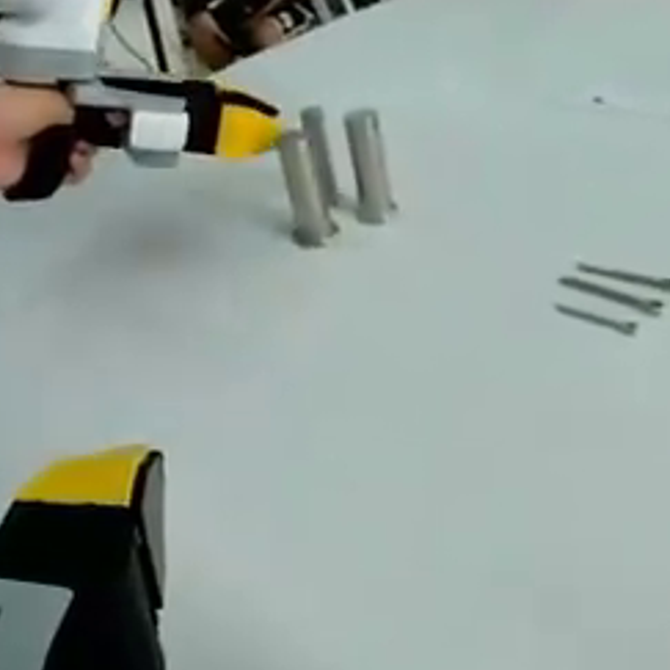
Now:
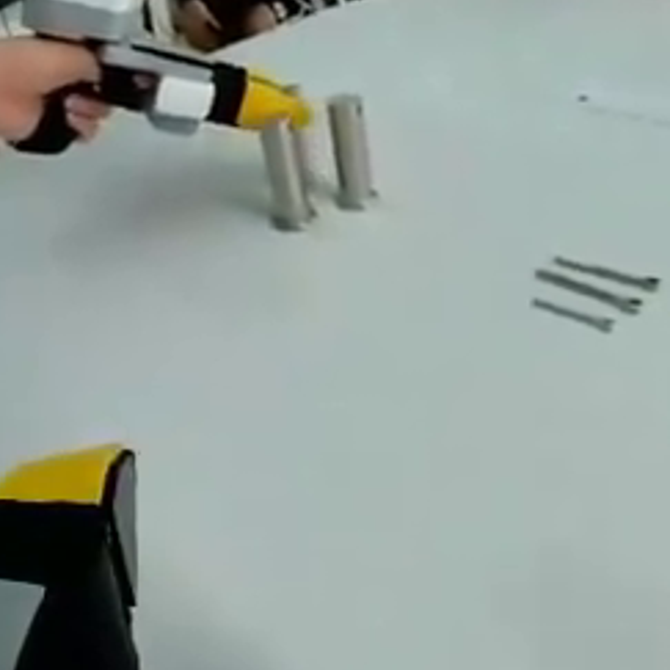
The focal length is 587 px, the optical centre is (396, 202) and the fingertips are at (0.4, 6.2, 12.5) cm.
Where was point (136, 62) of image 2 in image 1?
[108, 99]
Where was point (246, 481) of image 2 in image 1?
[273, 494]
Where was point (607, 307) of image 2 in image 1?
[630, 310]
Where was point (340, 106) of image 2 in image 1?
[356, 120]
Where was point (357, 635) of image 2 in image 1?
[388, 637]
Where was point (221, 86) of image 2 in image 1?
[196, 115]
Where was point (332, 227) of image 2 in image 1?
[353, 241]
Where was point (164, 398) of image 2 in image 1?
[186, 419]
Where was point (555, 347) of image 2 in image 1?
[576, 354]
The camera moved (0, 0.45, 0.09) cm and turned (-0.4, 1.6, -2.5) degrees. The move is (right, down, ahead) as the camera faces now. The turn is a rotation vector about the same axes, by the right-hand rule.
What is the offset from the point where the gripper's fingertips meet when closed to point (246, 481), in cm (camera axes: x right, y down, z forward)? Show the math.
In image 1: (273, 494)
Lens distortion: too large to triangulate
Depth by eye ≈ 18.5 cm
Right of the camera ≈ -5.3 cm
Down from the camera ≈ 9.8 cm
Offset = (right, down, depth) − fingertips = (-5.3, 9.8, 18.5) − (0.4, 6.2, 12.5) = (-5.7, 3.6, 6.0) cm
Between the fingers? no
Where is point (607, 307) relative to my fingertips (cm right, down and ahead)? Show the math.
In image 1: (630, 310)
Lens distortion: too large to triangulate
Depth by eye ≈ 24.7 cm
Right of the camera ≈ 9.4 cm
Down from the camera ≈ 4.7 cm
Offset = (right, down, depth) − fingertips = (9.4, 4.7, 24.7) − (0.4, 6.2, 12.5) = (9.0, -1.5, 12.2) cm
Between the fingers? no
